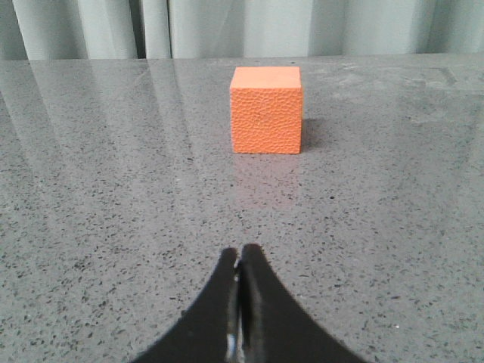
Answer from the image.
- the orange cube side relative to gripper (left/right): Right
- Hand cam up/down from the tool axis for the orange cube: Up
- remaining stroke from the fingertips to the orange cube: 20.3 cm
